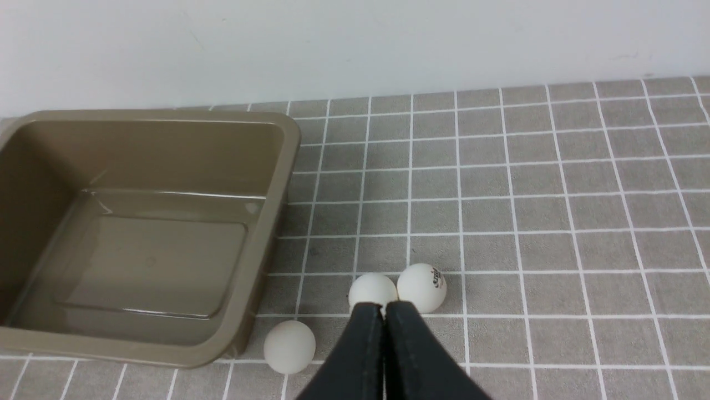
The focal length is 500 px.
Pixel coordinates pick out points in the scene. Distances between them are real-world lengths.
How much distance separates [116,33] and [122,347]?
0.350 m

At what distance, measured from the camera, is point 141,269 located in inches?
19.48

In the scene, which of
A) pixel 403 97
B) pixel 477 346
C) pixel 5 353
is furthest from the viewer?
pixel 403 97

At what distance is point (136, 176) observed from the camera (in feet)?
1.756

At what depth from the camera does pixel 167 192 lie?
54.5cm

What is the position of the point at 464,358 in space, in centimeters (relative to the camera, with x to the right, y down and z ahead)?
(8.0, 12.0, 40.7)

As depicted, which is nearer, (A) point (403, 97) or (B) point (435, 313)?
(B) point (435, 313)

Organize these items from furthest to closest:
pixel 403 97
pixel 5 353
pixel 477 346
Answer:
1. pixel 403 97
2. pixel 5 353
3. pixel 477 346

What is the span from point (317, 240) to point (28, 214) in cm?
28.8

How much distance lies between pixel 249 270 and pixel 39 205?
0.286m

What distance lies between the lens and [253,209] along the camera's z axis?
0.516 metres

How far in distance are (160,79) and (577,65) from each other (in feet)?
1.541

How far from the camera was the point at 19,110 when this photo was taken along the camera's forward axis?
0.651 meters

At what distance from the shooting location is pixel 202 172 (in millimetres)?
520

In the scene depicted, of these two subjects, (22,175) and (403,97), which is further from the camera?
(403,97)

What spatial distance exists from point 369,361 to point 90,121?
0.483 metres

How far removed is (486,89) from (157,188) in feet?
1.243

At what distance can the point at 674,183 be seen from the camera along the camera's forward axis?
0.467m

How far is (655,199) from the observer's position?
461 mm

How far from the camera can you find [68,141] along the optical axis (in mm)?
502

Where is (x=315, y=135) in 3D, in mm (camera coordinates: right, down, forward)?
(-56, -83, 564)

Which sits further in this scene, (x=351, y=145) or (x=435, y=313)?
(x=351, y=145)

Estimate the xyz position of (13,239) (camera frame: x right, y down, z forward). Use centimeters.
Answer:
(-33.9, 2.9, 48.5)
